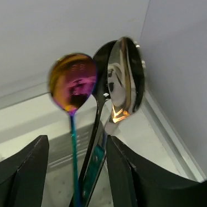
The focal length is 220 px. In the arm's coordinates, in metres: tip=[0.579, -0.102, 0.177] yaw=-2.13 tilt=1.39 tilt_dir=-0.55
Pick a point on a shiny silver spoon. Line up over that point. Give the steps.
Shiny silver spoon: at (125, 77)
Spot straight below the gripper: (80, 169)
Error right in the picture ≈ 0.036 m
Error up in the picture ≈ 0.044 m
Picture right, in the arm's axes = (cos(yaw), sin(yaw)) = (cos(-2.13), sin(-2.13)) = (-0.531, -0.848)
Picture up, in the arm's axes = (-sin(yaw), cos(yaw)) = (0.848, -0.531)
Move = error right × picture right + error up × picture up = 0.036 × (-0.531, -0.848) + 0.044 × (0.848, -0.531) = (0.018, -0.054) m
Goal = tip + move = (0.579, -0.102) + (0.018, -0.054) = (0.597, -0.156) m
Distance to move = √(0.018² + (-0.054)²) = 0.057 m
Lined up before moving (within 0.02 m)? 0.057 ≥ 0.02, so no
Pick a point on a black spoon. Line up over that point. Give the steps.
Black spoon: at (102, 55)
Spot straight below the gripper: (80, 169)
Error right in the picture ≈ 0.020 m
Error up in the picture ≈ 0.062 m
Picture right, in the arm's axes = (cos(yaw), sin(yaw)) = (cos(-2.13), sin(-2.13)) = (-0.531, -0.848)
Picture up, in the arm's axes = (-sin(yaw), cos(yaw)) = (0.848, -0.531)
Move = error right × picture right + error up × picture up = 0.020 × (-0.531, -0.848) + 0.062 × (0.848, -0.531) = (0.042, -0.050) m
Goal = tip + move = (0.579, -0.102) + (0.042, -0.050) = (0.621, -0.152) m
Distance to move = √(0.042² + (-0.050)²) = 0.065 m
Lined up before moving (within 0.02 m)? 0.065 ≥ 0.02, so no
